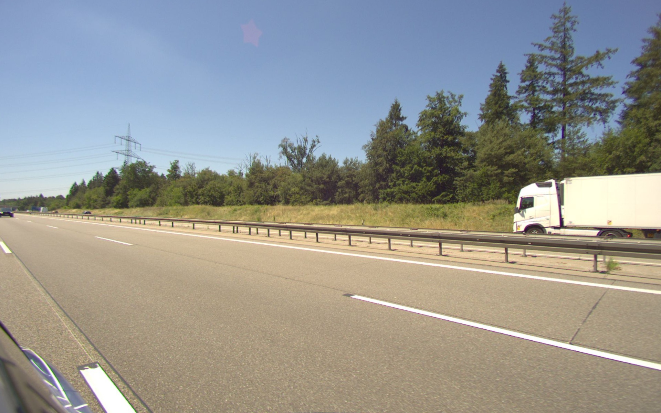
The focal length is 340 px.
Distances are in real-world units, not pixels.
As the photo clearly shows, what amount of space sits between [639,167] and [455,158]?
67.7 ft

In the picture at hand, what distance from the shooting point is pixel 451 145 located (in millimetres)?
54033

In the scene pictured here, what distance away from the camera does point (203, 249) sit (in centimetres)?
1297

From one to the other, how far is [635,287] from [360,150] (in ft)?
169

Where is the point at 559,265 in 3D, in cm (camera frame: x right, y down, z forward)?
(620, 156, 910)

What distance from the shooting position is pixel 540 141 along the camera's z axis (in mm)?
48727

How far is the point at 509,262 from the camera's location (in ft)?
30.9

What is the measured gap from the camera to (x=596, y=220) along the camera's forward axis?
20.1 m

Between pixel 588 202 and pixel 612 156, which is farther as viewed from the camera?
pixel 612 156

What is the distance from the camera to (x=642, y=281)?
7000 millimetres

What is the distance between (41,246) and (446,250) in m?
16.2

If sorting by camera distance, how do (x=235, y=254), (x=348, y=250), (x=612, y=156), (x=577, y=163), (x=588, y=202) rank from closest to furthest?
(x=235, y=254), (x=348, y=250), (x=588, y=202), (x=612, y=156), (x=577, y=163)

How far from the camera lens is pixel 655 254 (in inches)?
283

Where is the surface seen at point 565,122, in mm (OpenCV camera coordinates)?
(34788, -11661, 49697)

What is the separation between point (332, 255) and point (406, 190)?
4122cm

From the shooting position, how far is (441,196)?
48416 mm

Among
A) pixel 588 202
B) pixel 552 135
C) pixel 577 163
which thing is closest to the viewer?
pixel 588 202

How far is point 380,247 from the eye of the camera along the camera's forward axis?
1359cm

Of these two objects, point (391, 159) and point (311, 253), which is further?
point (391, 159)

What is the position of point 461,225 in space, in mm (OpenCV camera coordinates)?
(13141, 1918, 33166)

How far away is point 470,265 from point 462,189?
45.4 m

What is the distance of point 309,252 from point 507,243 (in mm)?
6085

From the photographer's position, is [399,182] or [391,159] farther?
[391,159]
